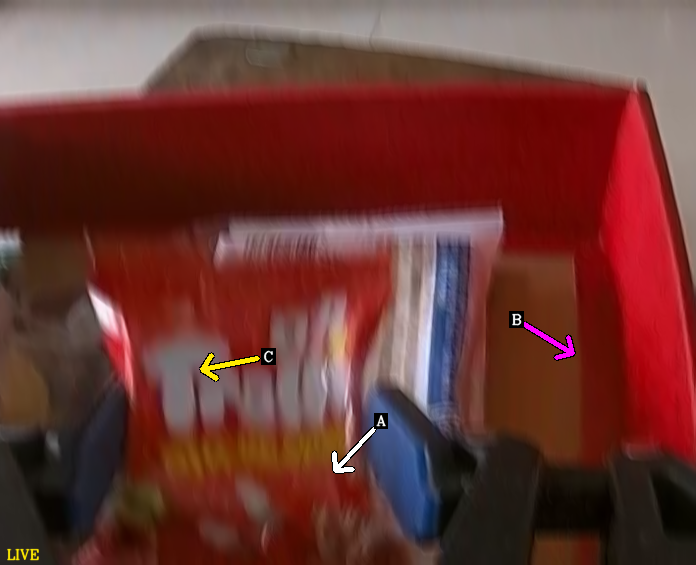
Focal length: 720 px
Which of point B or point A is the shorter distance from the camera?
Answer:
point A
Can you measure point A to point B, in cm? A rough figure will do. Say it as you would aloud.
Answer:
thirteen centimetres
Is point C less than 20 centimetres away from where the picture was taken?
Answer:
yes
